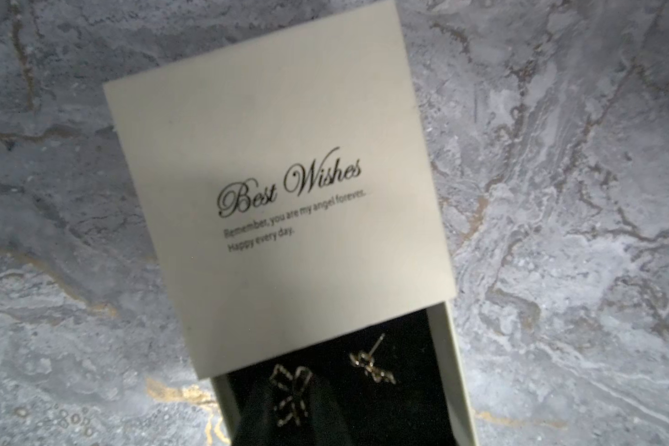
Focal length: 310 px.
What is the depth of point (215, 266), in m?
0.084
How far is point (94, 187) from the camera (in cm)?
11.5
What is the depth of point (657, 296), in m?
0.131
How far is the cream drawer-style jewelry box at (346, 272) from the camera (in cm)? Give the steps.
True size ≈ 7.7 cm
Opposite edges: (181, 321), (446, 244)
Size in the image = √((446 − 181)² + (321 − 244)²) = 276 px
Depth = focal length × true size / size in the image = 310 × 7.7 / 276 = 8.6 cm
